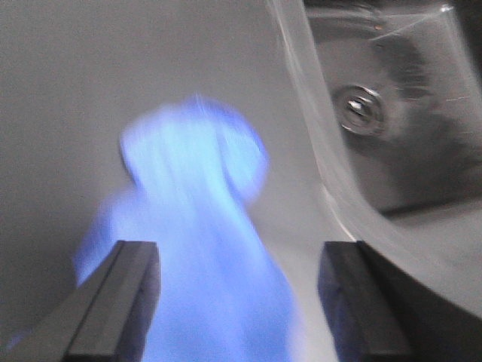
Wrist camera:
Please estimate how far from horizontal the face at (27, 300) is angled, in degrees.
about 0 deg
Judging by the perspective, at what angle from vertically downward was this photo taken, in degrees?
about 22 deg
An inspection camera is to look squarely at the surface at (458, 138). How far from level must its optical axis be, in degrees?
about 61 deg
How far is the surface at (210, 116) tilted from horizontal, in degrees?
about 0 deg
